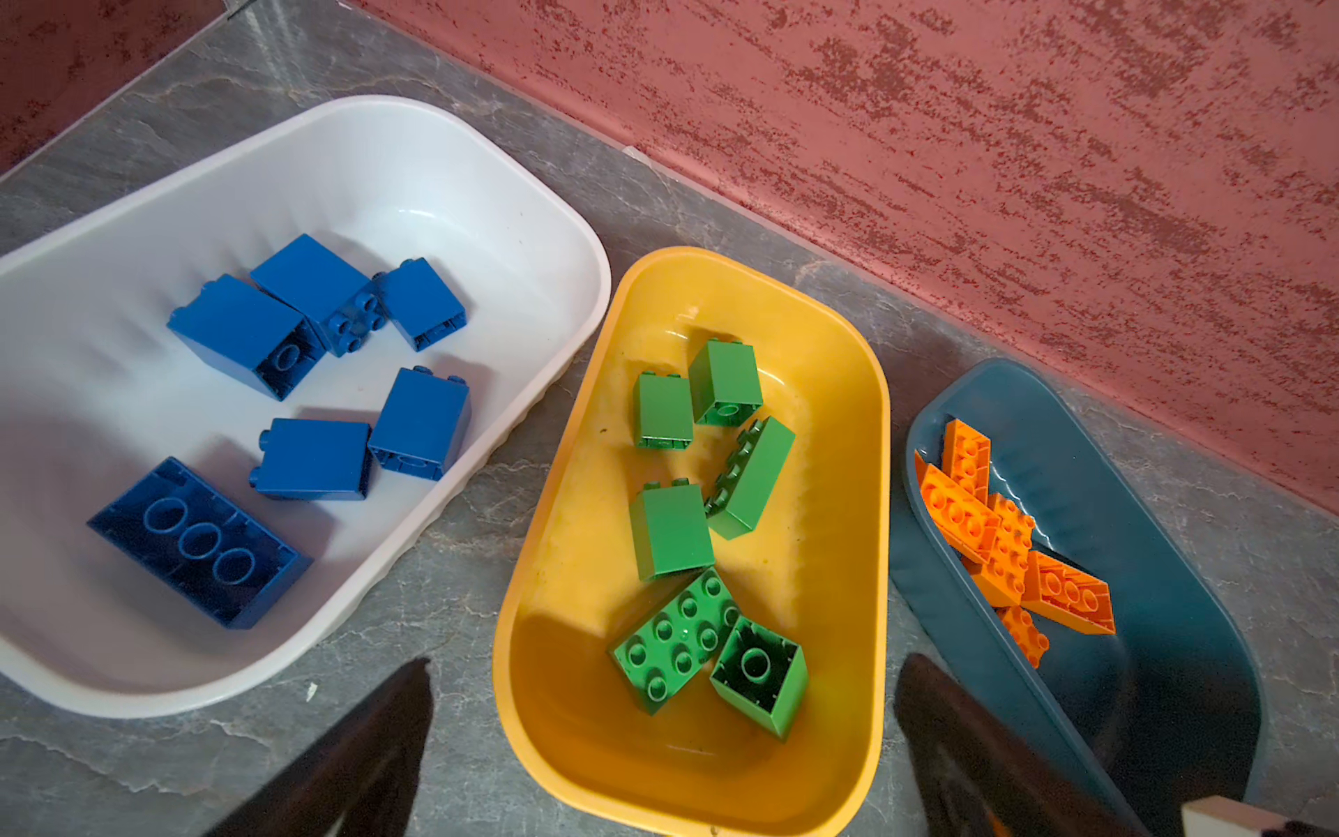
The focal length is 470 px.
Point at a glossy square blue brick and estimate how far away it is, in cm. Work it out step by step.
Location: (318, 460)
Edges: (309, 499), (312, 420)
Apparent size = sqrt((312 - 309)^2 + (499 - 420)^2) = 79 px
Real size: about 3.4 cm
Depth = focal length * real size / apparent size = 470 * 3.4 / 79 = 20.2 cm
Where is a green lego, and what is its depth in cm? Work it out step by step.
Location: (746, 483)
Edges: (722, 535), (774, 417)
Apparent size = sqrt((774 - 722)^2 + (535 - 417)^2) = 129 px
Real size: about 7.0 cm
Depth = focal length * real size / apparent size = 470 * 7.0 / 129 = 25.5 cm
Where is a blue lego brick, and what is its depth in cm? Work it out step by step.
Location: (174, 524)
Edges: (129, 490), (276, 600)
Apparent size = sqrt((276 - 129)^2 + (600 - 490)^2) = 184 px
Real size: about 6.8 cm
Depth = focal length * real size / apparent size = 470 * 6.8 / 184 = 17.4 cm
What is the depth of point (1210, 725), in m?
0.28
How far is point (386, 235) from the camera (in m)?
0.28
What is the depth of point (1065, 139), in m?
0.31
